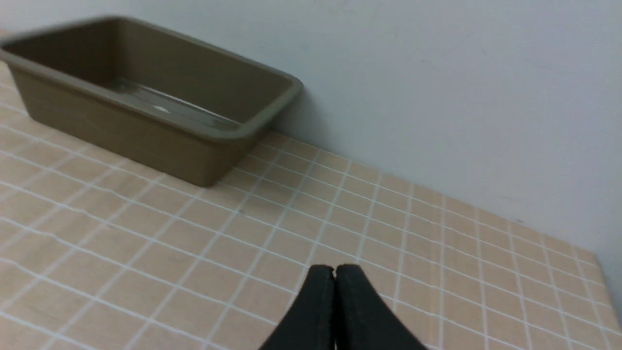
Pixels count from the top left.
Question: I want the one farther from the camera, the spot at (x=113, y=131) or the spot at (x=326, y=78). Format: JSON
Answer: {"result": "spot at (x=326, y=78)"}

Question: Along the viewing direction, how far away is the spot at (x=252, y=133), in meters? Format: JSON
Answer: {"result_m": 0.452}

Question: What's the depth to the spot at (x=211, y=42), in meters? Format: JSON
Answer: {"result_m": 0.619}

